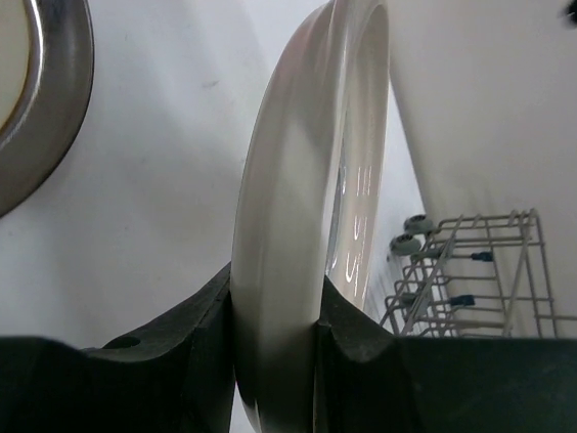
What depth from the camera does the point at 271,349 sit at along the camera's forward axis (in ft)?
0.297

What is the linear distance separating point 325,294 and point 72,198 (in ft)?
0.599

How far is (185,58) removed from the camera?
11.57 inches

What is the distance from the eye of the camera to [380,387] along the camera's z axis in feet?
0.124

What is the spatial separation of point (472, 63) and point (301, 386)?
0.521 meters

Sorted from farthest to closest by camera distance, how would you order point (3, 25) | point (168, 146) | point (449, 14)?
point (449, 14), point (168, 146), point (3, 25)

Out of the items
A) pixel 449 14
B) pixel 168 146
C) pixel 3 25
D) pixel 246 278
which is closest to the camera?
pixel 246 278

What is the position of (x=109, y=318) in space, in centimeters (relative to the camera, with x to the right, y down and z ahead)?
(-10.7, 6.1, 23.9)

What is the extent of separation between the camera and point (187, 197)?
288 mm

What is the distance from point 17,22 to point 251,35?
19.2 centimetres

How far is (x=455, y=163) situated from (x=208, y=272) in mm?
418

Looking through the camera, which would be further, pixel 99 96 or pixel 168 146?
pixel 168 146

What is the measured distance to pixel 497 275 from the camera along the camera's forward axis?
22.34 inches

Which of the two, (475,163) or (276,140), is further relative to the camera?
(475,163)

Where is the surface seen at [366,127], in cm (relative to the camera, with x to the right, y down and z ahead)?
(4.0, -4.6, 20.7)

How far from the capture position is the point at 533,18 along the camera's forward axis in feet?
1.455

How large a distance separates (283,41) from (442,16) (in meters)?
0.239

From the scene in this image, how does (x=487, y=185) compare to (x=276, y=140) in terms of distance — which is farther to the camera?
(x=487, y=185)

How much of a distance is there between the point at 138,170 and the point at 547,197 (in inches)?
19.81

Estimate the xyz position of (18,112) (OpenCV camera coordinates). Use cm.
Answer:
(-13.0, -5.0, 19.2)

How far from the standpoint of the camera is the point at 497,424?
0.096 feet

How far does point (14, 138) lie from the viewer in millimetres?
187

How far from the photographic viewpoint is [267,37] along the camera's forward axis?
36.5 cm
